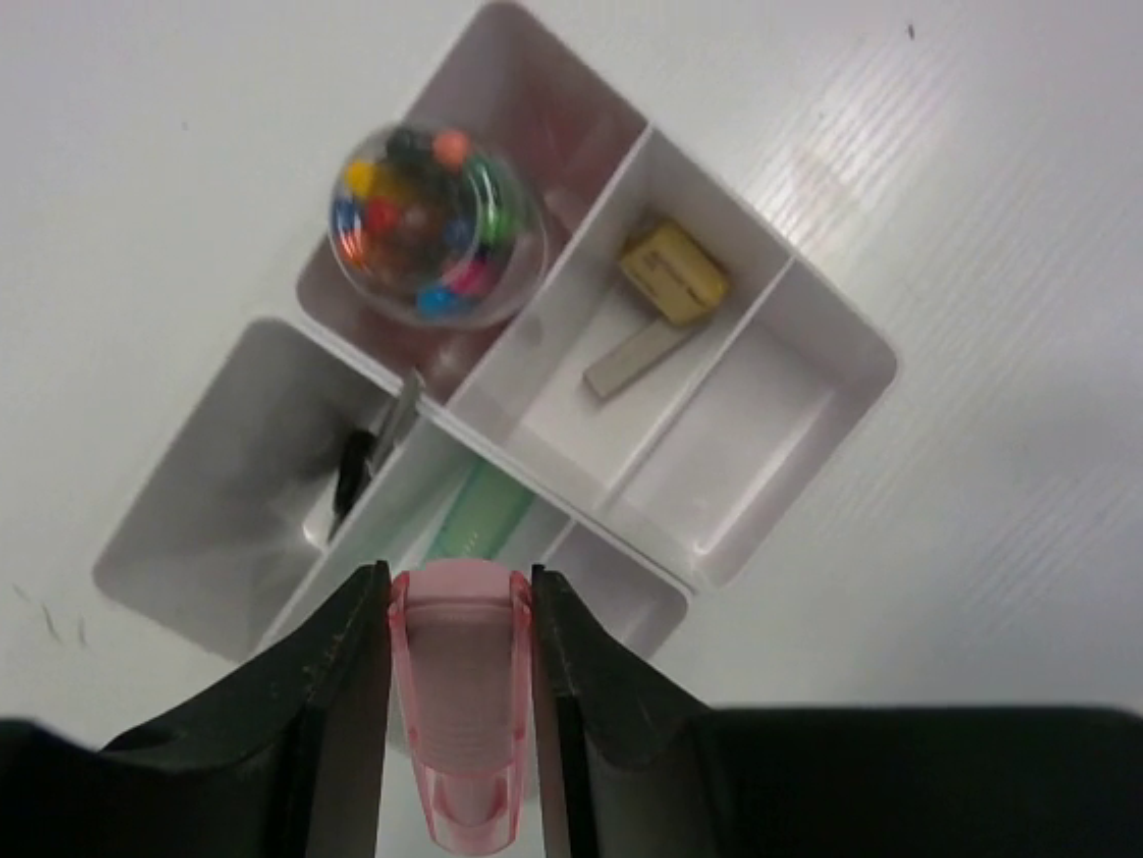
Operator: I'm curious, is the yellow eraser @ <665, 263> narrower than 0.013 metres?
(1) No
(2) Yes
Robot: (1)
Operator: Using the white organiser tray @ <661, 484> as the origin, is the yellow eraser up or down along the image's vertical axis?
(1) down
(2) up
Robot: (2)
